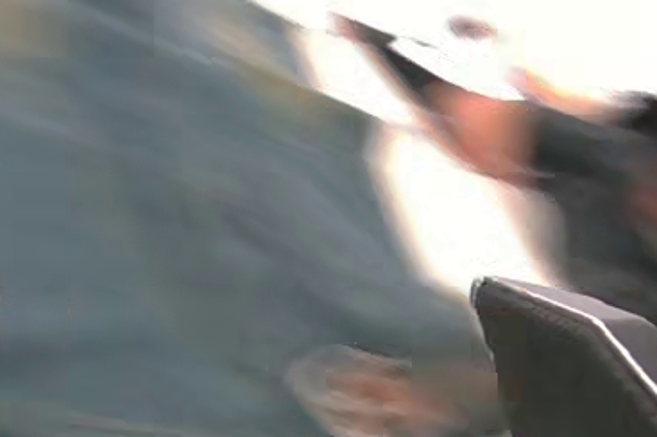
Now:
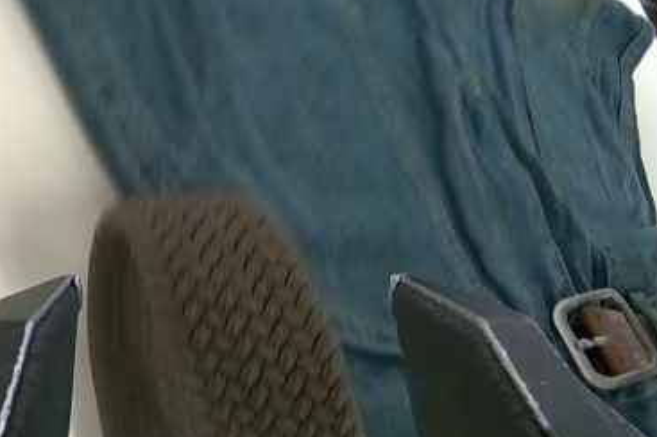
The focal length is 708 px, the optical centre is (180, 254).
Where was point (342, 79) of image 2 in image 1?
[62, 203]
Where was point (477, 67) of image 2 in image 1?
[220, 178]
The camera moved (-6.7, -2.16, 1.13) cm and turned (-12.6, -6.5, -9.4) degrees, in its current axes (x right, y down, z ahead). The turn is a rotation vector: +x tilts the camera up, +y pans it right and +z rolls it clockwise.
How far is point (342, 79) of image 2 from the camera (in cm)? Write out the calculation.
In image 1: (62, 203)
Lens distortion: small
With the camera's turn undone = (62, 203) rotated by (12.6, 6.5, 9.4) degrees = (163, 31)
Shift in x = 163 - 342 = -179 px
Pixels from centre = 163 - 180 = -17 px
Depth = (focal length * move right - pixels from centre * move ahead) / shift = (708 * (-6.7) - (-17) * 1.13) / (-179) = (-4743.6 - (-19.21)) / (-179) = -4724.39 / (-179) = 26.4 cm
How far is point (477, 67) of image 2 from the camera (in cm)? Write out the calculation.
In image 1: (220, 178)
Lens distortion: small
With the camera's turn undone = (220, 178) rotated by (12.6, 6.5, 9.4) degrees = (331, 27)
Shift in x = 331 - 477 = -146 px
Pixels from centre = 331 - 180 = 151 px
Depth = (focal length * move right - pixels from centre * move ahead) / shift = (708 * (-6.7) - 151 * 1.13) / (-146) = (-4743.6 - 170.63) / (-146) = -4914.23 / (-146) = 33.7 cm
